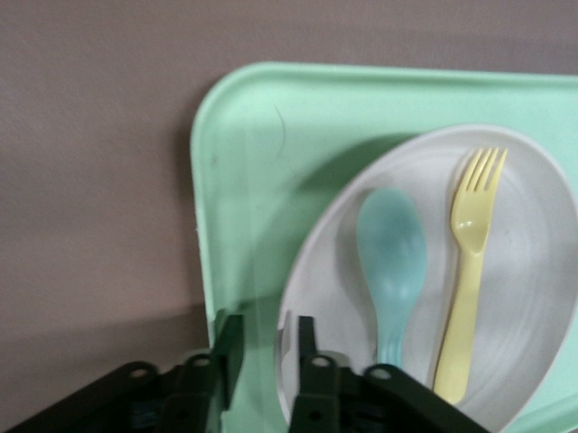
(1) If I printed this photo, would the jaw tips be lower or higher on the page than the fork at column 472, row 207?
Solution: lower
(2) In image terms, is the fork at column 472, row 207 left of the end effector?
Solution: nope
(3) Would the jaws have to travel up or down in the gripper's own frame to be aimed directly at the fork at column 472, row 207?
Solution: up
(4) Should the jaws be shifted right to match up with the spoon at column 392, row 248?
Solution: yep
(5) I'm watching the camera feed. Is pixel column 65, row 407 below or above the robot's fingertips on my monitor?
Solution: below
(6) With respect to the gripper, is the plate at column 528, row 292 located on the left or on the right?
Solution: right
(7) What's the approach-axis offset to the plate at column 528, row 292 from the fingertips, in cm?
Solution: 4.7 cm
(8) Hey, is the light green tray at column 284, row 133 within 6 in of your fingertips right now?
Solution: yep
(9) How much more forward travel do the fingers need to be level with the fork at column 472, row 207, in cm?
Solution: 1.7 cm
